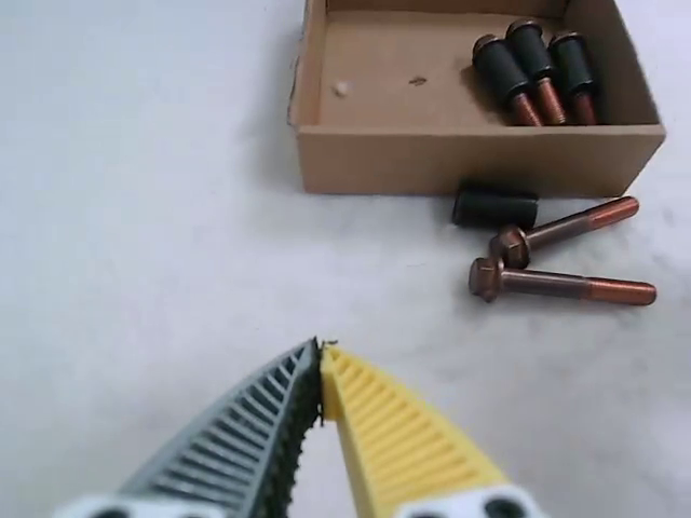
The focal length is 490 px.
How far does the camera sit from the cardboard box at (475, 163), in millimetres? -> 287 millimetres
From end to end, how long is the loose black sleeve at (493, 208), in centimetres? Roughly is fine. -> 5 centimetres
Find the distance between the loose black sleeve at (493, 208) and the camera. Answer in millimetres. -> 287 millimetres
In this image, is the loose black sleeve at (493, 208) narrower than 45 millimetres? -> Yes
